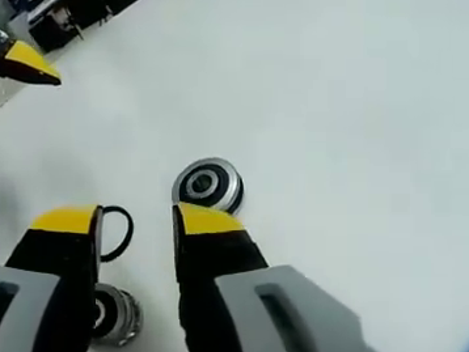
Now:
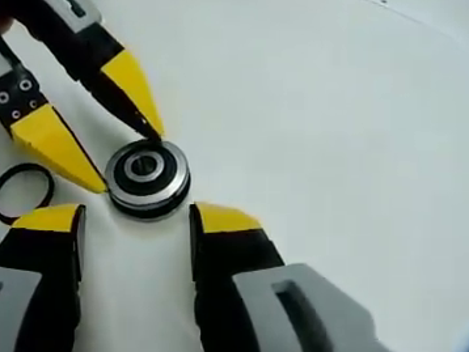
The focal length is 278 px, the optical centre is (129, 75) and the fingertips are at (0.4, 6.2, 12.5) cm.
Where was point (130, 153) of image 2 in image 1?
[189, 175]
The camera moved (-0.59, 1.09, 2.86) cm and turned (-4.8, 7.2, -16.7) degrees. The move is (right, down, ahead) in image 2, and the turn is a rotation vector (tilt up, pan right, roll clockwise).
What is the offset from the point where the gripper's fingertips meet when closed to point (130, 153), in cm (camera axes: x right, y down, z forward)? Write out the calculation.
Same point in image 1: (189, 175)
Lens distortion: too large to triangulate
Estimated depth ≈ 13.5 cm
Right of the camera = (x - centre x) · depth / focal length = (130 - 129) · 13.5 / 278 = 0.0 cm
Down from the camera = (y - centre y) · depth / focal length = (153 - 75) · 13.5 / 278 = 3.8 cm
Offset = (right, down, depth) - fingertips = (0.0, 3.8, 13.5) - (0.4, 6.2, 12.5) = (-0.4, -2.4, 1.0) cm
Between the fingers? no
